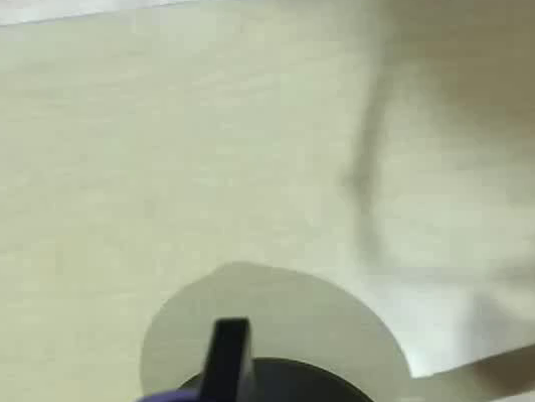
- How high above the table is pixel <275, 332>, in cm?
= 0.0
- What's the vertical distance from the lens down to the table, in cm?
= 46.6
